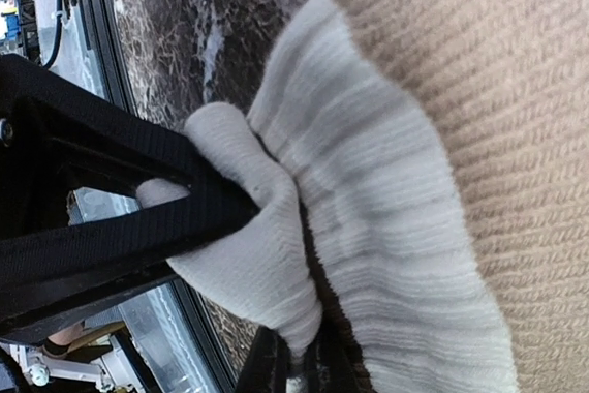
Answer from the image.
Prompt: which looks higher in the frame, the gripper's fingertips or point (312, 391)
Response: The gripper's fingertips.

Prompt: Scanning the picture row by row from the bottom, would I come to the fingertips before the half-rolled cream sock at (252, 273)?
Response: Yes.

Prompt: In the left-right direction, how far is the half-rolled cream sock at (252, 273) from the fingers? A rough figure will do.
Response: 9 millimetres left.

